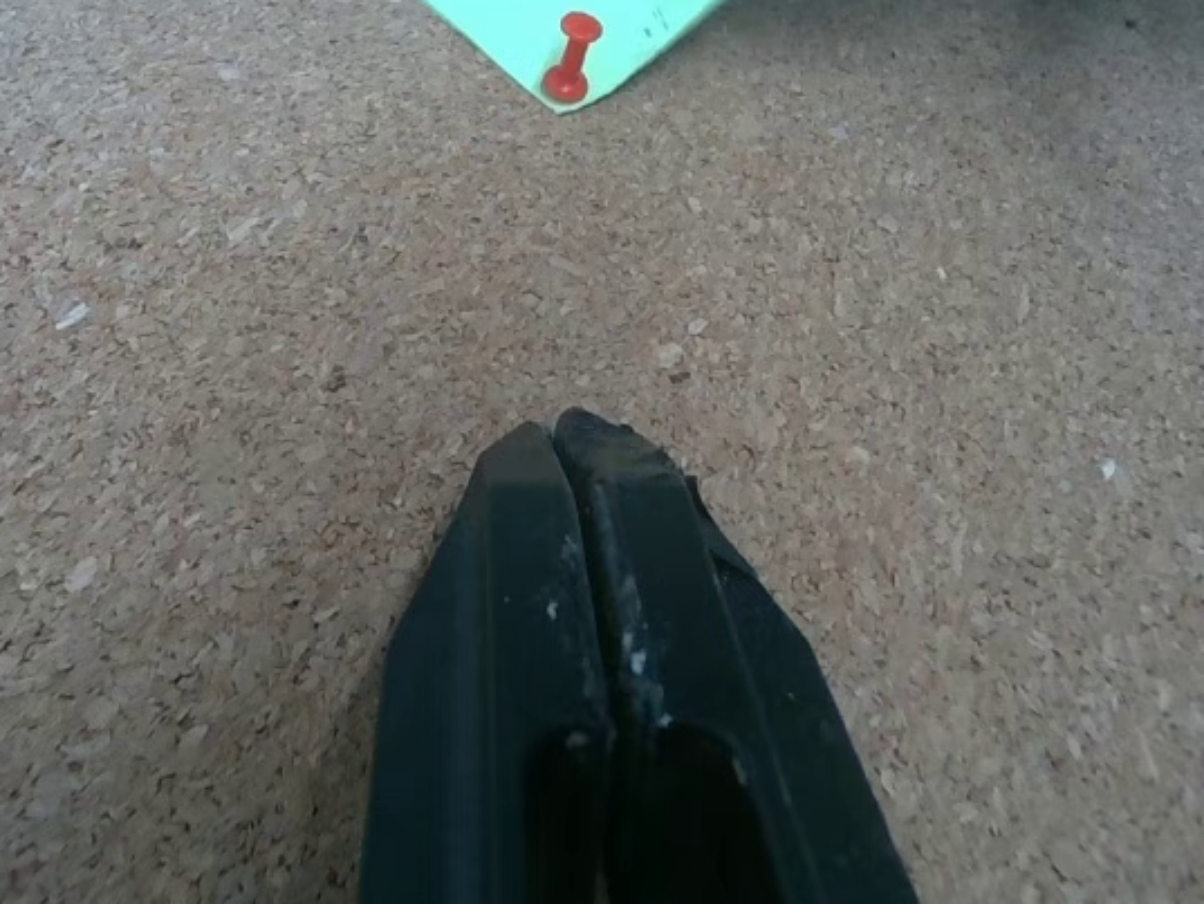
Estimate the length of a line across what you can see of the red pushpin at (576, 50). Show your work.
Physical span ≈ 1.4 cm
Edge pixels: (559, 102), (588, 15)
Apparent span = √((588 − 559)² + (102 − 15)²) = 92 px
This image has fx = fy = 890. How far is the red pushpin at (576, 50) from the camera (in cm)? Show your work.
Depth = focal length × physical span / apparent span = 890 × 1.4 / 92 = 13.5 cm
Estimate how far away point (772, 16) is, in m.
0.169
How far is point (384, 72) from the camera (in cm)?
14.8
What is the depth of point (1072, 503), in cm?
11.0
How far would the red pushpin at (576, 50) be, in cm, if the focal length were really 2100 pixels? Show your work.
Depth = focal length × physical span / apparent span = 2100 × 1.4 / 92 = 32.0 cm
